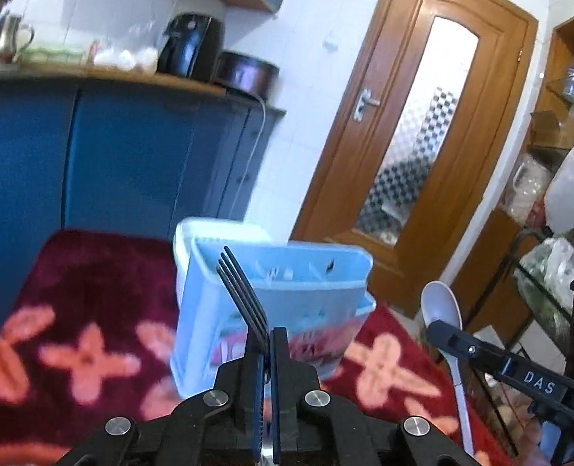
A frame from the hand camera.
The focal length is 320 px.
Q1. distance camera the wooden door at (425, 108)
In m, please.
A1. 1.405 meters

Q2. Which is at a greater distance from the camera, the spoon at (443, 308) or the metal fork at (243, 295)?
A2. The spoon

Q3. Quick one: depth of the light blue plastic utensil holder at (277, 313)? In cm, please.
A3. 23.2 centimeters

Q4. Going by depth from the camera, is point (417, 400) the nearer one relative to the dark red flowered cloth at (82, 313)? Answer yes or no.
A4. No

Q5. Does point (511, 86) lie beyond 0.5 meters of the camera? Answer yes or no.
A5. Yes

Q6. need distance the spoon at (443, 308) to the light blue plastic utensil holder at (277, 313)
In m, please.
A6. 0.127 meters

